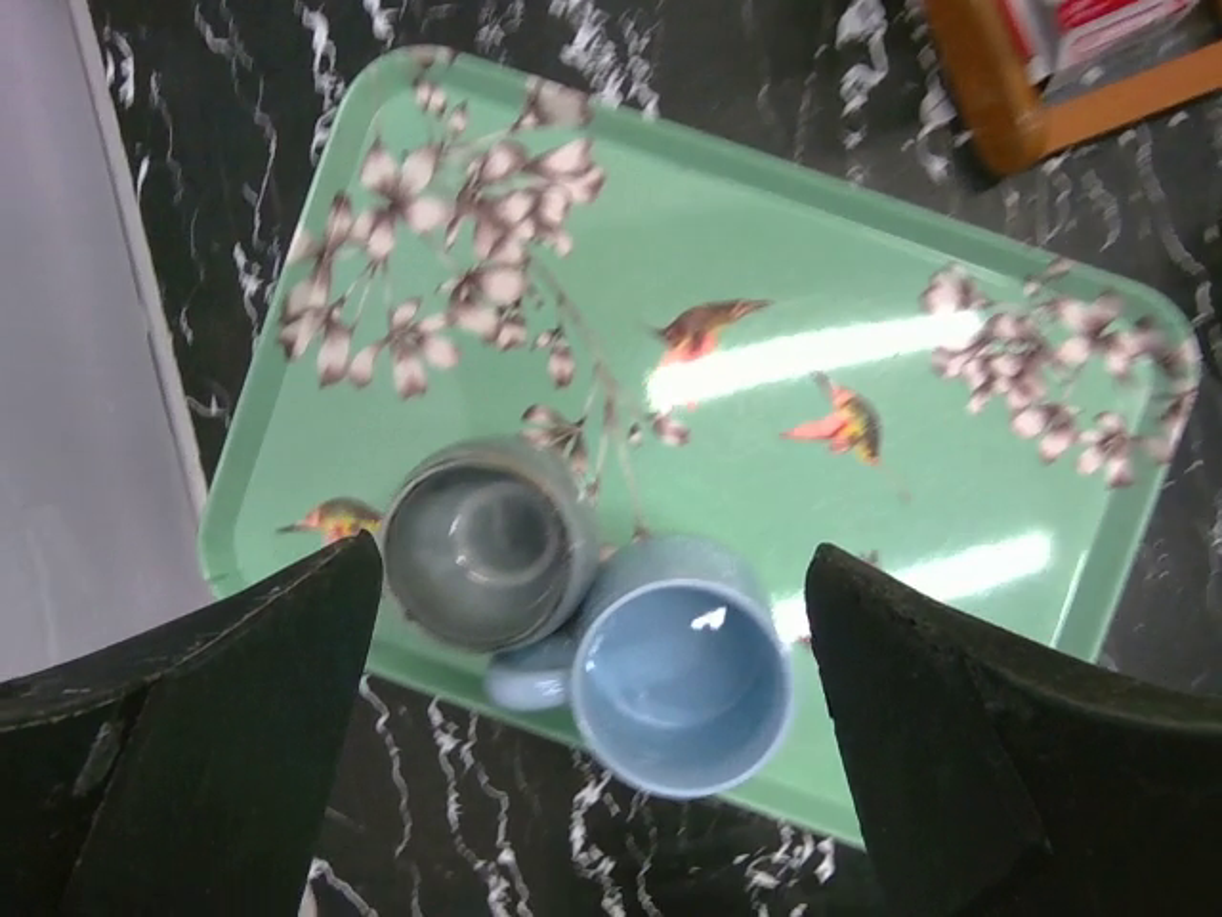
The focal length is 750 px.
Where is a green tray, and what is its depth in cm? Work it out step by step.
Location: (995, 415)
Edge pixels: (272, 311), (1112, 605)
Span in pixels = √((1112 − 272)² + (605 − 311)²) = 890 px
Actual span ≈ 44.9 cm
Distance from the camera = focal length × actual span / span in pixels = 750 × 44.9 / 890 = 37.8 cm
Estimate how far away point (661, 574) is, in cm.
31.3
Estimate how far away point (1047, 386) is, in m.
0.377
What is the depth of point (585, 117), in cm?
37.8
